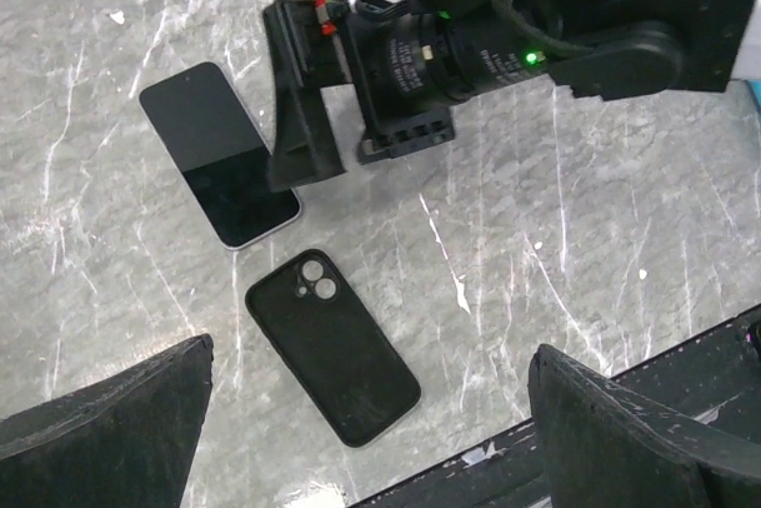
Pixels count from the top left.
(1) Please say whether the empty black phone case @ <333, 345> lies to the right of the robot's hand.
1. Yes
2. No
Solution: 2
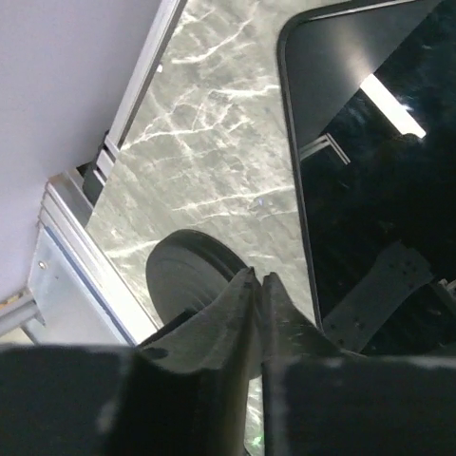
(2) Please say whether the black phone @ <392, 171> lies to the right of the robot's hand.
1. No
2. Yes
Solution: 2
